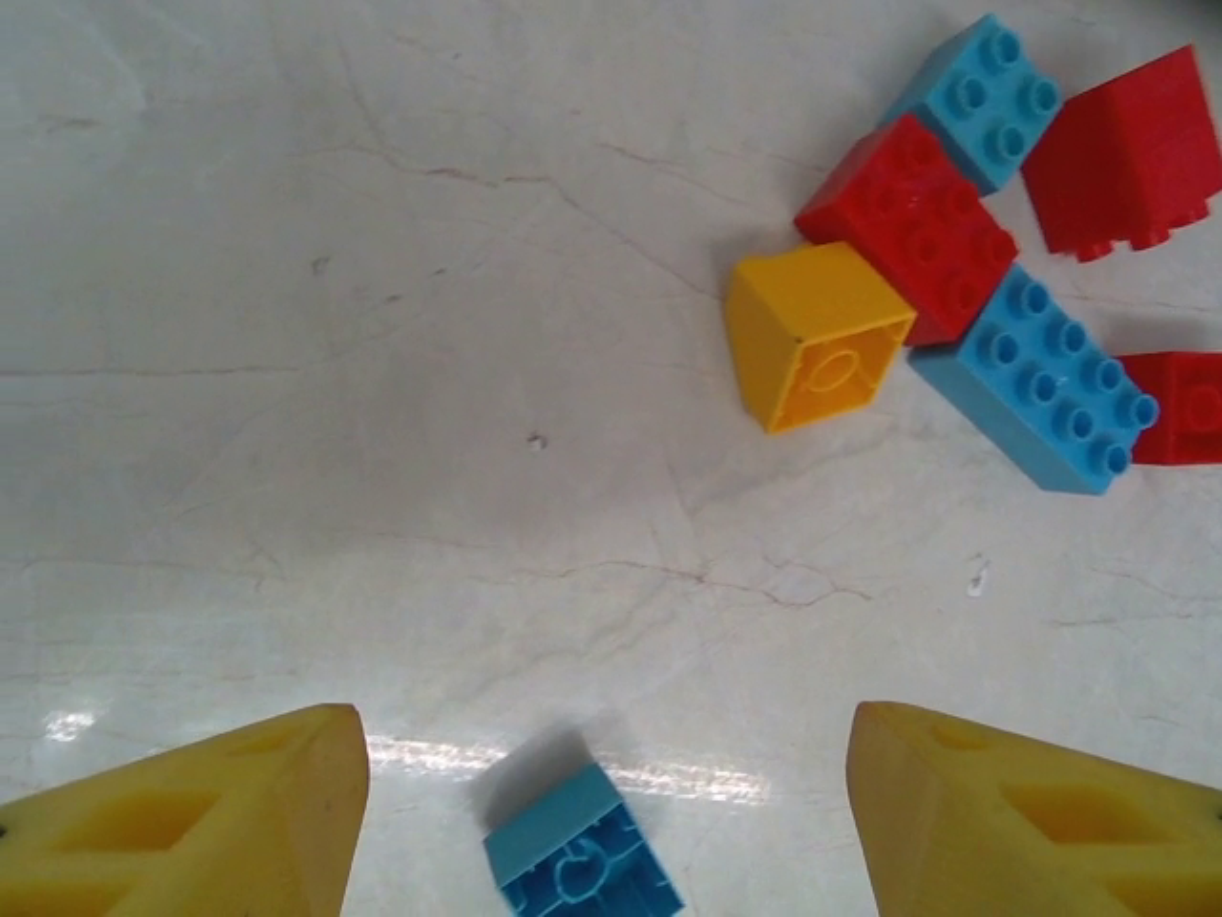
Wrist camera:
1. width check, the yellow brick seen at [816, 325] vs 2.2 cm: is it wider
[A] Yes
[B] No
[A]
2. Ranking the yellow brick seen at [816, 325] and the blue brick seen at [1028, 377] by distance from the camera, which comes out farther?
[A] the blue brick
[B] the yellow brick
[A]
